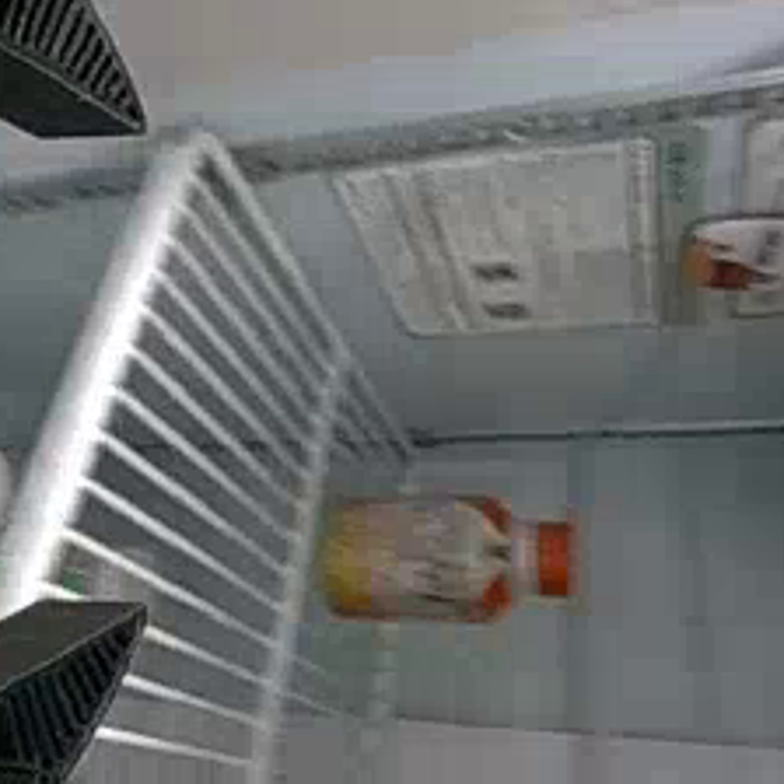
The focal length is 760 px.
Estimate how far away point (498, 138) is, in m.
0.31
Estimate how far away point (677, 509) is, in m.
0.52
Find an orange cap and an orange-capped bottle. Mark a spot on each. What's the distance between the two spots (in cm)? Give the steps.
Orange cap: pixel (554, 530), depth ≈ 37.8 cm
Orange-capped bottle: pixel (432, 558), depth ≈ 37.3 cm
Gap across the image ≈ 6.2 cm
Depth gap = 37.8 - 37.3 = 0.5 cm
Straight-line distance = sqrt(gap across the image^2 + depth gap^2) = sqrt(6.2^2 + 0.5^2) = 6.2 cm
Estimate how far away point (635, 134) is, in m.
0.31
